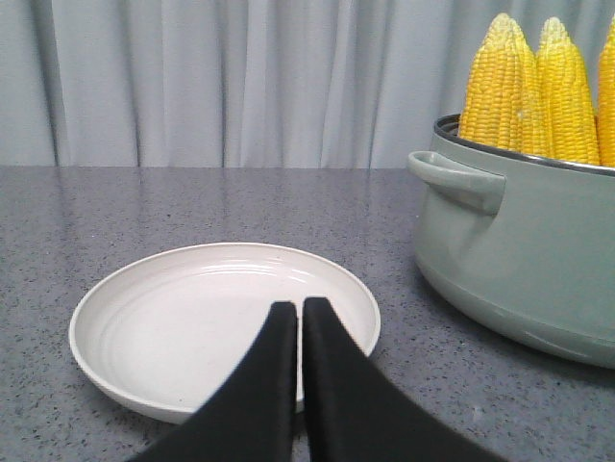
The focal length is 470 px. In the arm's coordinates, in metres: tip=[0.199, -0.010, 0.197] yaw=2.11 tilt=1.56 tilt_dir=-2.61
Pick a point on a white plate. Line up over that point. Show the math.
White plate: pixel (145, 328)
Spot straight below the gripper: below the picture
Gap right in the picture ~ -0.094 m
Gap up in the picture ~ 0.173 m
Picture right, in the arm's axes = (cos(yaw), sin(yaw)) = (cos(2.11), sin(2.11)) = (-0.513, 0.858)
Picture up, in the arm's axes = (-sin(yaw), cos(yaw)) = (-0.858, -0.513)
Move = gap right * picture right + gap up * picture up = -0.094 * (-0.513, 0.858) + 0.173 * (-0.858, -0.513) = (-0.100, -0.169) m
Goal = tip + move = (0.199, -0.010) + (-0.100, -0.169) = (0.099, -0.179) m
Distance to move = sqrt((-0.100)**2 + (-0.169)**2) = 0.196 m
Lined up before moving (within 0.02 m)? 0.196 >= 0.02, so no
